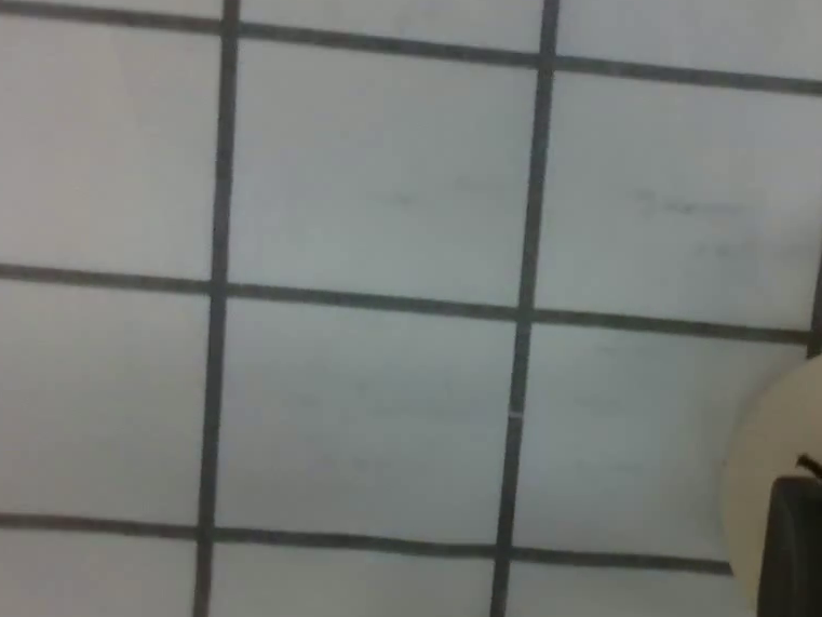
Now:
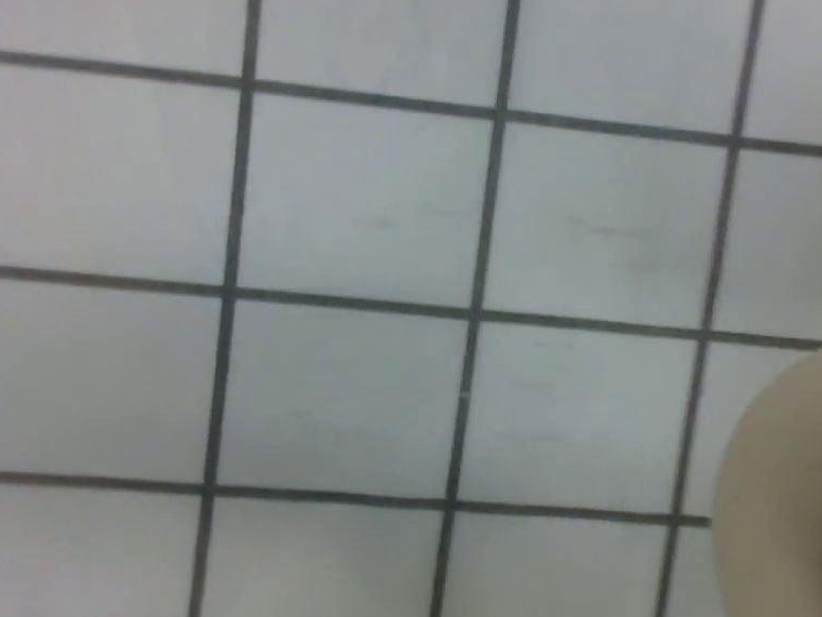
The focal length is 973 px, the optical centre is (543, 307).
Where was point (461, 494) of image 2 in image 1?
[516, 539]
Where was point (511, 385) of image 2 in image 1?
[569, 401]
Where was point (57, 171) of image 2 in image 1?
[2, 143]
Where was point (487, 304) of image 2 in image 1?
[540, 301]
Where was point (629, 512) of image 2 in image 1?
[720, 562]
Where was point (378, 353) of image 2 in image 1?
[404, 364]
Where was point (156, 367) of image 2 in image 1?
[132, 385]
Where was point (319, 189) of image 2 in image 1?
[326, 161]
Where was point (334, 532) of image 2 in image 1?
[354, 581]
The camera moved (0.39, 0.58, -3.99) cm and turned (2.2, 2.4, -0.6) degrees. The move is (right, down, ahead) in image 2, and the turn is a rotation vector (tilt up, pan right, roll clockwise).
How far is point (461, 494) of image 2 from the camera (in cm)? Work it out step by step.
Same point in image 1: (516, 539)
Lens distortion: small
Corrected for the turn = (516, 539) rotated by (-2.2, -2.4, 0.6) degrees = (472, 579)
Shift in y = 579 - 494 = 85 px
Pixels from centre = 579 - 307 = 272 px
Depth = (focal length × move down - pixels from centre × move ahead) / shift = (973 × 0.58 - 272 × (-3.99)) / 85 = (564.34 - (-1085.28)) / 85 = 1649.62 / 85 = 19.4 cm
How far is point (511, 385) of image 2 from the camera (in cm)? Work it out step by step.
Same point in image 1: (569, 401)
Lens distortion: small
Corrected for the turn = (569, 401) rotated by (-2.2, -2.4, 0.6) degrees = (527, 439)
Shift in y = 439 - 385 = 54 px
Pixels from centre = 439 - 307 = 132 px
Depth = (focal length × move down - pixels from centre × move ahead) / shift = (973 × 0.58 - 132 × (-3.99)) / 54 = (564.34 - (-526.68)) / 54 = 1091.02 / 54 = 20.2 cm
